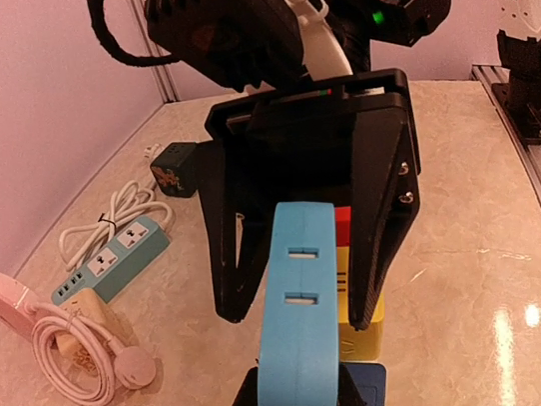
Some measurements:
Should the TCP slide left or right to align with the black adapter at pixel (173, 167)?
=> left
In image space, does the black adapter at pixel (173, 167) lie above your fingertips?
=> yes
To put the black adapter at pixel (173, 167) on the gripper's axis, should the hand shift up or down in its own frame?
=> down
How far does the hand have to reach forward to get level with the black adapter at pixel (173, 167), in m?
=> 0.359
